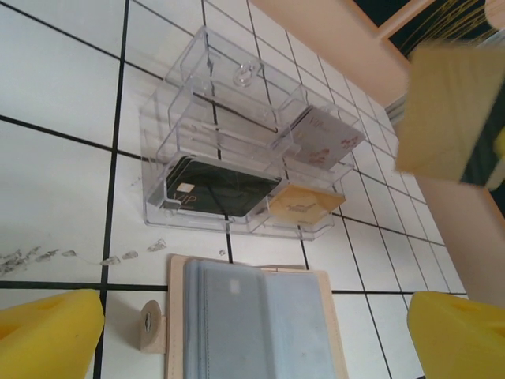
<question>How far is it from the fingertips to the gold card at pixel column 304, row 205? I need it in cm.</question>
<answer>I'd put it at 21.8 cm.</answer>
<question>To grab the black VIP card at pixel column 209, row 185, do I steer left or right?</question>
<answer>Looks like left.</answer>
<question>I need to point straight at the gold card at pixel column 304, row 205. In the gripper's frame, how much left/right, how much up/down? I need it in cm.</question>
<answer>It's 4.9 cm right and 7.6 cm down.</answer>
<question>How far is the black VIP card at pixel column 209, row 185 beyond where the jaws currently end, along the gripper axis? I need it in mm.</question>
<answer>Close to 139 mm.</answer>
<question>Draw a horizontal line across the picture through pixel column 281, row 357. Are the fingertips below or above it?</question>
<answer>The fingertips appear above pixel column 281, row 357 in the picture.</answer>
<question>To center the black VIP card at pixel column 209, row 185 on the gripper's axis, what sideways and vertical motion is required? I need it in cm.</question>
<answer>Shift 3.3 cm left and 2.7 cm down.</answer>
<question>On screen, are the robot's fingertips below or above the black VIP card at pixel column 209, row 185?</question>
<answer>The robot's fingertips appear below the black VIP card at pixel column 209, row 185 in the frame.</answer>
